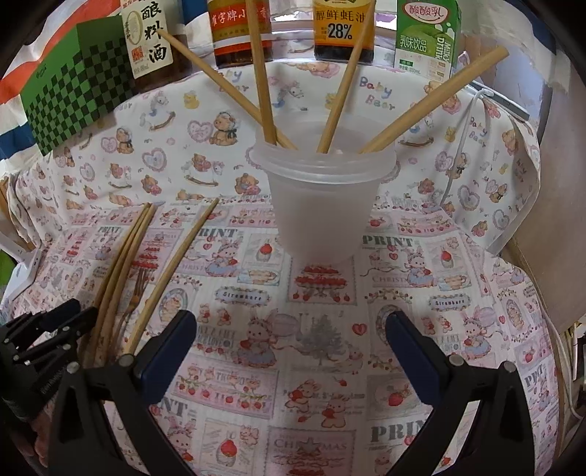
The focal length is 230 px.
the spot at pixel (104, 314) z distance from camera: 15.2 centimeters
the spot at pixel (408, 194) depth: 23.7 centimeters
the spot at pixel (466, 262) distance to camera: 16.6 centimeters
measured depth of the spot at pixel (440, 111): 15.2 centimeters
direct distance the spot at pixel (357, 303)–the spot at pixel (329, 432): 9.6 centimeters
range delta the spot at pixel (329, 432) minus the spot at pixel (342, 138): -7.4 centimeters
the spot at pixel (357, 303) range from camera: 16.0 centimeters
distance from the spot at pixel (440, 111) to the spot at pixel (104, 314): 37.8 centimeters
